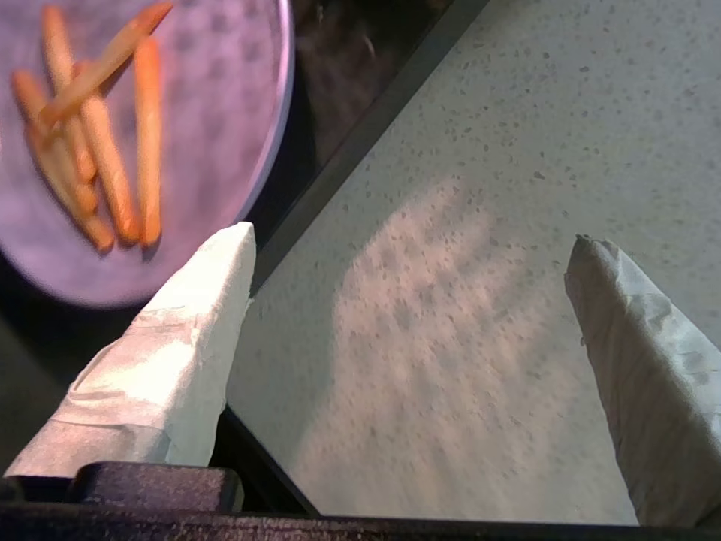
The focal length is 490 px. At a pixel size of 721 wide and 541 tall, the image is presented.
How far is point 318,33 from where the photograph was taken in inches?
8.58

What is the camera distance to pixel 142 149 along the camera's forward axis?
22.2 centimetres

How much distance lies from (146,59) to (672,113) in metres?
0.243

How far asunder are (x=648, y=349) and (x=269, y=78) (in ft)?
0.549

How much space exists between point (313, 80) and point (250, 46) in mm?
32

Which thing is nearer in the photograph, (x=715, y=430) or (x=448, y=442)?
(x=715, y=430)

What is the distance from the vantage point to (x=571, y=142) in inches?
9.23

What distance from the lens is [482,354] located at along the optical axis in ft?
0.843

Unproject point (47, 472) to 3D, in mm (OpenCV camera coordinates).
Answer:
(-43, 28, 66)

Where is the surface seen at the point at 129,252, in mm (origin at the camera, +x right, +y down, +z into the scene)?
(-110, -9, 231)

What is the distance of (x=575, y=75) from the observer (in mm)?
232

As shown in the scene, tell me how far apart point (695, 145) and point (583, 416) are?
13.9 centimetres

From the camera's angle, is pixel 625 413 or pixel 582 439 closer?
pixel 625 413

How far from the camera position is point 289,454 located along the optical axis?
30.1 centimetres

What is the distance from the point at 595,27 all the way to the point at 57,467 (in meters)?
0.264

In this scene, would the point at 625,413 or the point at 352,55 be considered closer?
the point at 625,413

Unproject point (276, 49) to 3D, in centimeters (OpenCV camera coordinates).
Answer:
(-3.3, -8.6, 18.8)

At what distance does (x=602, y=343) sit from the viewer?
0.343 feet

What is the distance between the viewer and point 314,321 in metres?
0.290

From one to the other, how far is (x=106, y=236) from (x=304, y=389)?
0.140 meters

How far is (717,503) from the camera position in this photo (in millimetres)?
69
